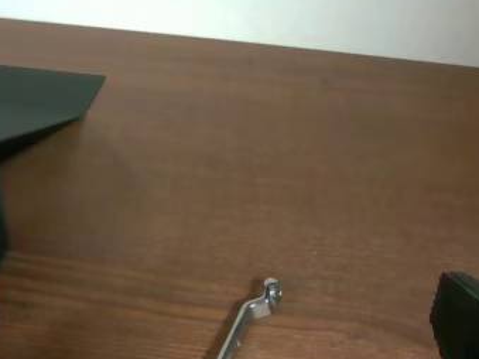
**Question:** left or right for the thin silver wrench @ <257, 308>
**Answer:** right

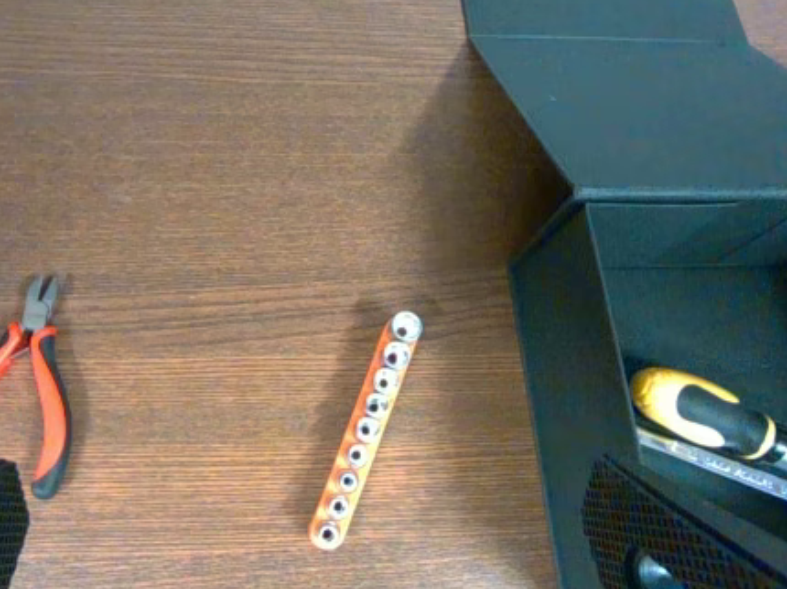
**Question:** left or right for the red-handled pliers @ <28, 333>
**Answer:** left

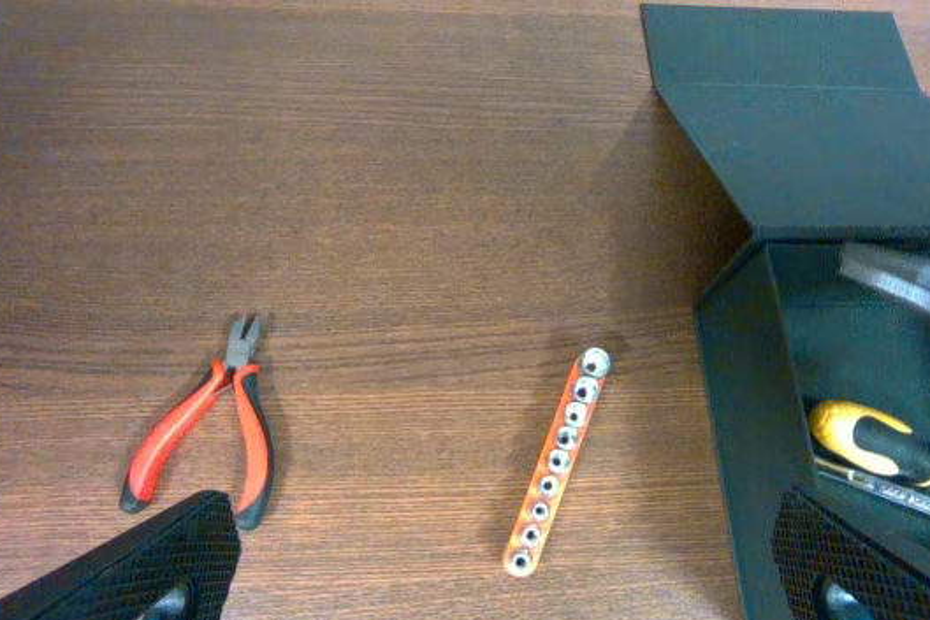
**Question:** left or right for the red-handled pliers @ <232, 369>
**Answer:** left

